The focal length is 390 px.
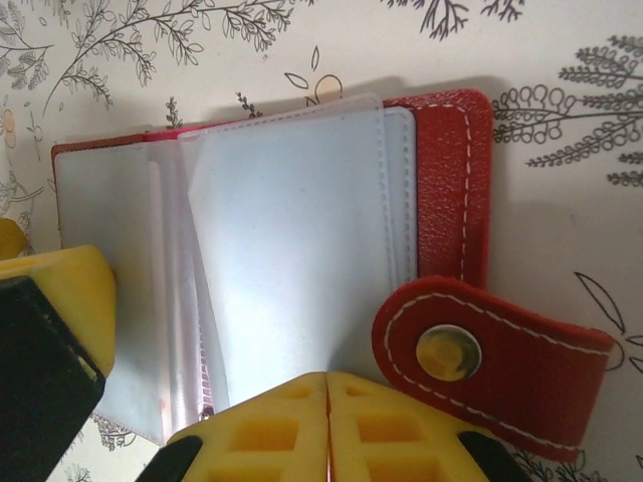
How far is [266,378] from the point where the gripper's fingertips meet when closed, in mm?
20

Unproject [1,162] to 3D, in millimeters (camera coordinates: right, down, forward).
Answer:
(-158, -39, 190)

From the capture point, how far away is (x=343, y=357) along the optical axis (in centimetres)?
9.2

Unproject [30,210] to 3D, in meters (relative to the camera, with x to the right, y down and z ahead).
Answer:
(-0.136, -0.014, 0.179)

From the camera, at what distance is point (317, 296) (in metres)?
0.092

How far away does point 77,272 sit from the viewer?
0.104 meters

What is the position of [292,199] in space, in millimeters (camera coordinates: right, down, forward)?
(-7, -10, 91)

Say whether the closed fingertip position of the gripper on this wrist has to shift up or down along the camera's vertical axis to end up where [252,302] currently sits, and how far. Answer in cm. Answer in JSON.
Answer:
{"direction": "up", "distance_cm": 1.9}

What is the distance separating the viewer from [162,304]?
12.4cm

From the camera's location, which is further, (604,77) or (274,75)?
(274,75)

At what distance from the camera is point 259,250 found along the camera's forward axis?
0.099 m

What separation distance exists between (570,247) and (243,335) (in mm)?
80

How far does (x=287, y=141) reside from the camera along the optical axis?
0.090 m

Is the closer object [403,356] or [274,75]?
[403,356]

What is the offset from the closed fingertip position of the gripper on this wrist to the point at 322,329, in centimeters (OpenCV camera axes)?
(-0.2, -1.4, 0.0)

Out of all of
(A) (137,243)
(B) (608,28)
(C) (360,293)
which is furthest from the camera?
(A) (137,243)

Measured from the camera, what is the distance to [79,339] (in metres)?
0.098

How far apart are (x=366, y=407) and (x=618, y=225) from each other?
0.174ft

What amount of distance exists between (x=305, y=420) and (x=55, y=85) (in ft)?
0.536

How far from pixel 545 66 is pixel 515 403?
0.190 ft

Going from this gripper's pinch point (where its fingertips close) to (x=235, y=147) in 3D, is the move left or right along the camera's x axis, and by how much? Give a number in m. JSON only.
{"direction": "left", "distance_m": 0.023}

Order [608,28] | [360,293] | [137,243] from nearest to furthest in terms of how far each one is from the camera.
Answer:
[608,28] → [360,293] → [137,243]

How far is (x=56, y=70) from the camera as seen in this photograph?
15.2 centimetres

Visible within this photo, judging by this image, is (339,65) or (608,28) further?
(339,65)

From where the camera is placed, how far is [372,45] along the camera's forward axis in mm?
82

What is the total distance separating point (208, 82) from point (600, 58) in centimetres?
9.1

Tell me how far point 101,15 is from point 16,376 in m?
0.116
